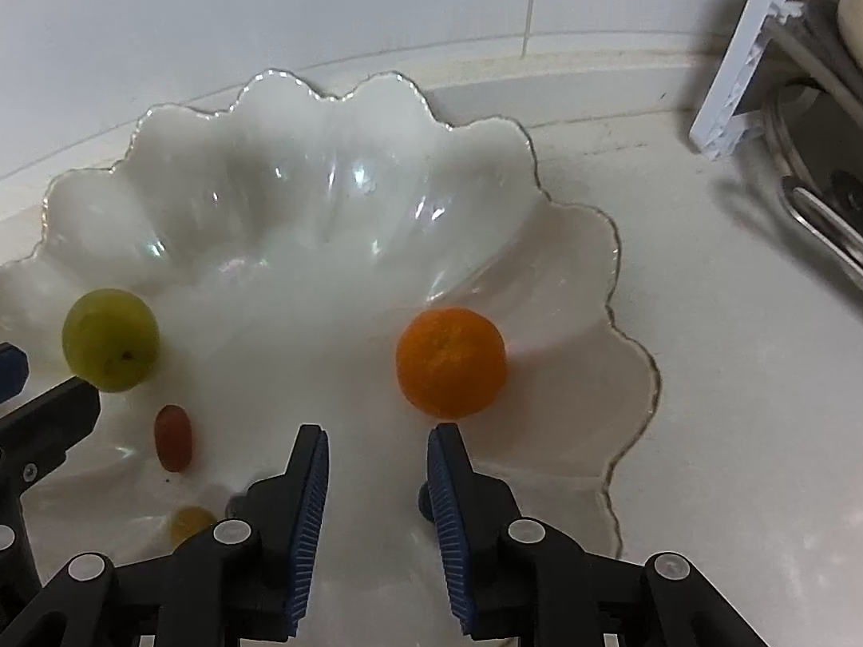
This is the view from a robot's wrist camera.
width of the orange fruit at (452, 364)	1.7 inches
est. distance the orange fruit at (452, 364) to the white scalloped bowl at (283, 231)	4.8 inches
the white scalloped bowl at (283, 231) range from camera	9.9 inches
